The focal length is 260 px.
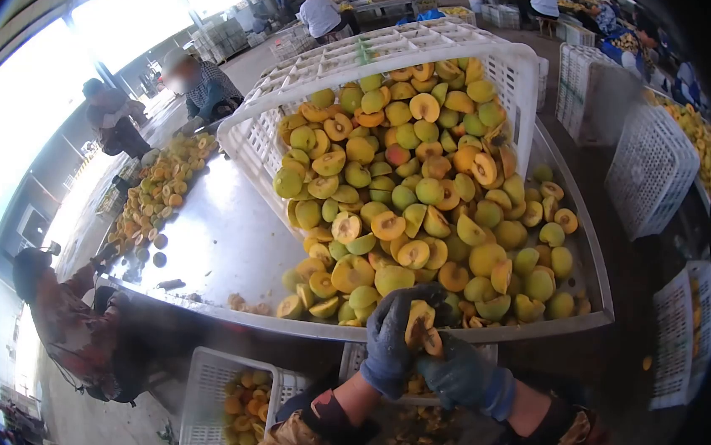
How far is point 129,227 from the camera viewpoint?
3.179 ft

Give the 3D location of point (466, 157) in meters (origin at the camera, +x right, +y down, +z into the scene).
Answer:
(0.229, -0.133, 0.487)

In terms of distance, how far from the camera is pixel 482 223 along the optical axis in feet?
1.521

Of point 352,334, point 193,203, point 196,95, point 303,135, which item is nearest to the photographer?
point 352,334

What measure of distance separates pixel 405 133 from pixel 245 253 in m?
0.509

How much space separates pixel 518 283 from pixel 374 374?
30.6cm

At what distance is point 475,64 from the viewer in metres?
0.418

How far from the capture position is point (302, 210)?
52.6 centimetres

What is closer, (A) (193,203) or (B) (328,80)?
(B) (328,80)

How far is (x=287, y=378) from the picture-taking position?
0.643 m

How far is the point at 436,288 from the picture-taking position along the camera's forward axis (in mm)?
313

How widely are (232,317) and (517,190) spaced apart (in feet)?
2.152

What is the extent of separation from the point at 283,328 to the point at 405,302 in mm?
280

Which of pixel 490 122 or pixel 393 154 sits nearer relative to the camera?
pixel 490 122

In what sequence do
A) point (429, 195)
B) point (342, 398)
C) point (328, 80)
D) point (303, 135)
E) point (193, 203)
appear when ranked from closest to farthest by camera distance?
1. point (342, 398)
2. point (328, 80)
3. point (429, 195)
4. point (303, 135)
5. point (193, 203)

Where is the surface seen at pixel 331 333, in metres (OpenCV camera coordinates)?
(-0.039, 0.192, 0.418)

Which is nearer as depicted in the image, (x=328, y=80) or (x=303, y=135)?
(x=328, y=80)

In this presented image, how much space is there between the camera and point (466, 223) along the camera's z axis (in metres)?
0.425

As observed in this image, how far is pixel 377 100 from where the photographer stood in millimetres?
494

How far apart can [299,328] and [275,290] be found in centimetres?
15.3

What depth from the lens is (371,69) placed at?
0.988ft

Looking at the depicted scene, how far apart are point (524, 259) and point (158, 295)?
93.9 centimetres

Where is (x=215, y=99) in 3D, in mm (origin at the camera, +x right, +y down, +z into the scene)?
(-885, -804, 1353)
